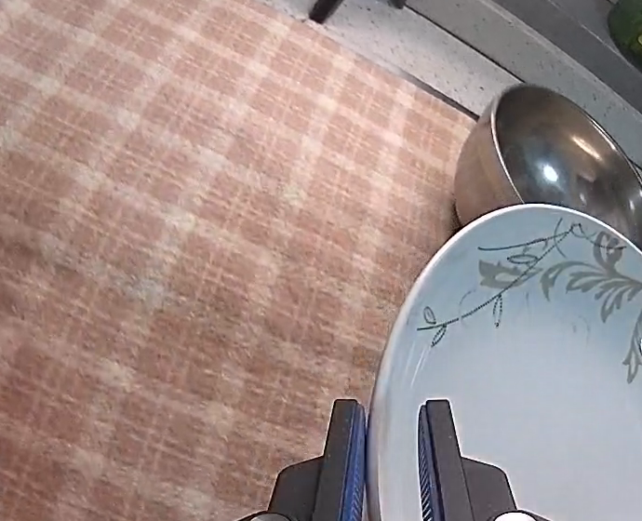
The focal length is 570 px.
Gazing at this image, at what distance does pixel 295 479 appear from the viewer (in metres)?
0.10

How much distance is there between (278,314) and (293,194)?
66 millimetres

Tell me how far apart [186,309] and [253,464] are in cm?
7.3

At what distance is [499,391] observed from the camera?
0.18 metres

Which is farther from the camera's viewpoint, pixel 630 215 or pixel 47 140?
pixel 630 215

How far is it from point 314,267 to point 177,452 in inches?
4.46

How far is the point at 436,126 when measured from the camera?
37.6 cm

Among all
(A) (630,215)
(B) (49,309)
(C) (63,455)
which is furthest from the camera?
(A) (630,215)

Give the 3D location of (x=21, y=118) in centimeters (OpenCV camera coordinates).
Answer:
(-14.8, -6.8, 24.7)

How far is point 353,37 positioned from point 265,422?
315mm

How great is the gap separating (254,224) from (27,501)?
6.55 inches

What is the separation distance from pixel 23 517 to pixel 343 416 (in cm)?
15.6

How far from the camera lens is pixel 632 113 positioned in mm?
513

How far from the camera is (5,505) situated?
182mm

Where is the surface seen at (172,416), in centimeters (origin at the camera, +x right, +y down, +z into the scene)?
(-6.3, 6.4, 22.8)

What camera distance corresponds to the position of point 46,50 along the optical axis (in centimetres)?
26.9

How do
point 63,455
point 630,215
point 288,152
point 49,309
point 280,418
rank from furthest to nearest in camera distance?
point 630,215
point 288,152
point 280,418
point 49,309
point 63,455

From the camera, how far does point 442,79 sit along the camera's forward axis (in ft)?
1.51

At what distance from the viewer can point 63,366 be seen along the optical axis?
0.22 m

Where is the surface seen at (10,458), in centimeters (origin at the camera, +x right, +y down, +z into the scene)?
(-12.4, 7.5, 19.1)

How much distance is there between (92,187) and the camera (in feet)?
0.82

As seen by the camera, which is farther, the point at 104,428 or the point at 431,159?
the point at 431,159

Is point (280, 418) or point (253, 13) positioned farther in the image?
point (253, 13)
